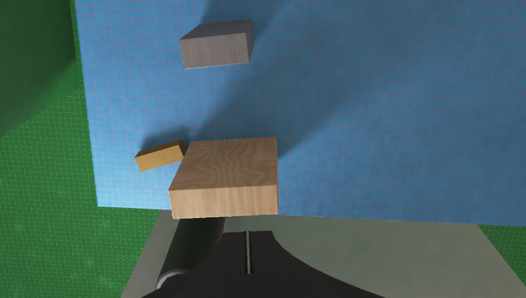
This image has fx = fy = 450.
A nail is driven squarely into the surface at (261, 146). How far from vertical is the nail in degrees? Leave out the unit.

90

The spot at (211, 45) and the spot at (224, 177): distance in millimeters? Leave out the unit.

152

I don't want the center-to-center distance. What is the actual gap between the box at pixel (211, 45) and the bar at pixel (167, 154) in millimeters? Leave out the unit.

133

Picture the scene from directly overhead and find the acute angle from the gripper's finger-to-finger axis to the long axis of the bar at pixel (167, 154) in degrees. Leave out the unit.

16

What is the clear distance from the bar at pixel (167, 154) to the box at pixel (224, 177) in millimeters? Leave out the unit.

8

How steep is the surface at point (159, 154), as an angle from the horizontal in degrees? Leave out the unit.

1

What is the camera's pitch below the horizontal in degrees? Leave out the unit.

68

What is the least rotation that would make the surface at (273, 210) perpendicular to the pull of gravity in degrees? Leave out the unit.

0

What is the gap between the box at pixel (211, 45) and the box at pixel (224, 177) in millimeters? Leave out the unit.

129

